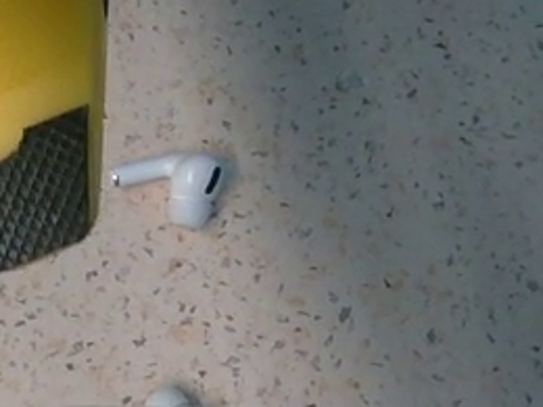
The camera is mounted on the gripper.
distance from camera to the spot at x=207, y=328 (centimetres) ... 24
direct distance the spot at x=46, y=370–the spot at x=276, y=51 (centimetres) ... 12
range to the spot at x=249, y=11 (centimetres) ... 27
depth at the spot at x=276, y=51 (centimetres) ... 26
